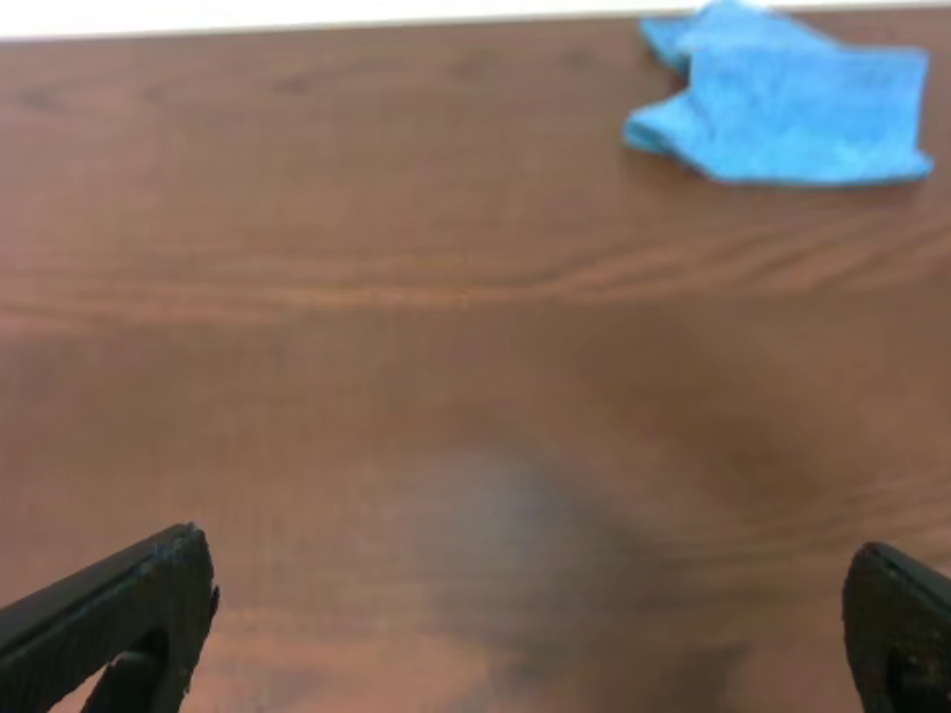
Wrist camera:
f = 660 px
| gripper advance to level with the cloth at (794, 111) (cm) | 38.6 |
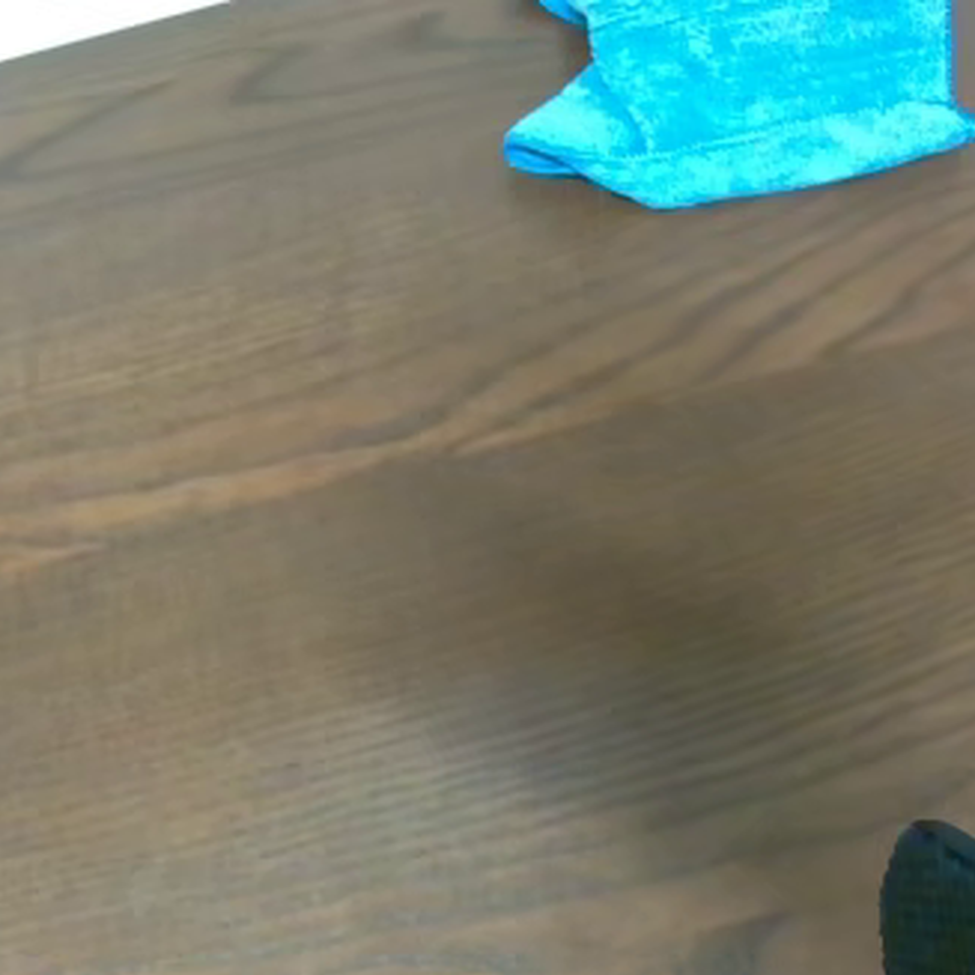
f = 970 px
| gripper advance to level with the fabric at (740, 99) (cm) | 38.8 |
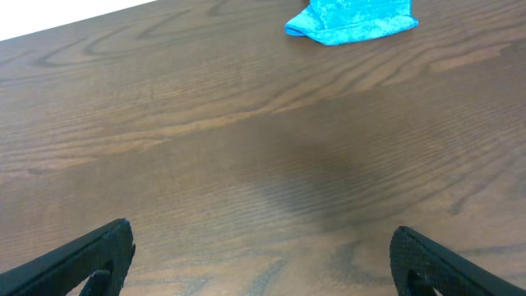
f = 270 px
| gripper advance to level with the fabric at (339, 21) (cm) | 37.9 |
